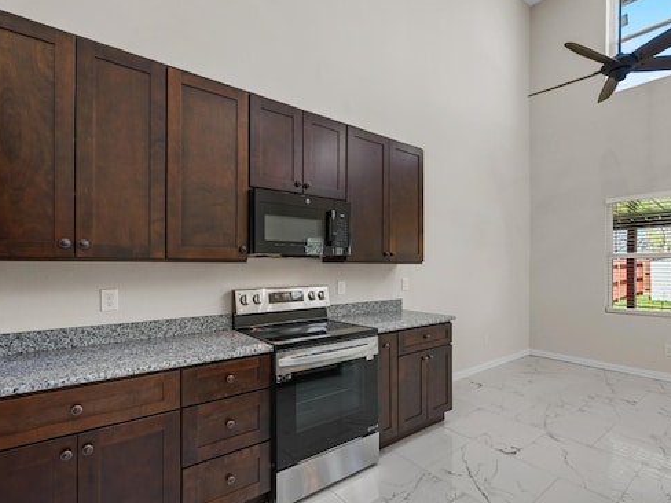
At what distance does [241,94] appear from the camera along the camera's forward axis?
230 centimetres

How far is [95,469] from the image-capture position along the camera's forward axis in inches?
59.7

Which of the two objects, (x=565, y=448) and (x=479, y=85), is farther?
(x=479, y=85)

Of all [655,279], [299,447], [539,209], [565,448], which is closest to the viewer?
[299,447]

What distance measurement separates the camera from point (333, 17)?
10.8ft

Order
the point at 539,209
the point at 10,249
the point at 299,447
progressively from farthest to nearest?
1. the point at 539,209
2. the point at 299,447
3. the point at 10,249

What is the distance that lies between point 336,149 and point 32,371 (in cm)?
214

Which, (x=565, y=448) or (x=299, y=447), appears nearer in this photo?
(x=299, y=447)

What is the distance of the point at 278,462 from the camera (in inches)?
78.5

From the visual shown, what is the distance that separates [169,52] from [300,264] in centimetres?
163

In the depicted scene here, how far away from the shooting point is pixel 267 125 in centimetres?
240

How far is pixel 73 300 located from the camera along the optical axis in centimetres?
204

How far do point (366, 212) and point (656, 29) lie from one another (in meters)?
4.60

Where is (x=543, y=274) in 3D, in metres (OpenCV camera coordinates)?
(3.04, 0.34, 5.29)

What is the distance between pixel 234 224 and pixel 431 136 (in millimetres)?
2711

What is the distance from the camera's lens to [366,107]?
3535 mm

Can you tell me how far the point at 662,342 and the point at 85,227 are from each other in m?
5.70

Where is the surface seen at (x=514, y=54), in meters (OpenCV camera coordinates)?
(2.55, -2.79, 5.31)

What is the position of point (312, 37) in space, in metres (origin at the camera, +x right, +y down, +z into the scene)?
(-0.18, -1.76, 3.16)

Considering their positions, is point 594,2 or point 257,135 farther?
point 594,2

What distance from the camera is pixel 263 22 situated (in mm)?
2862

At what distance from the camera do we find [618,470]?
2339 mm

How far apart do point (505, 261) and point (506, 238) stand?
1.07ft
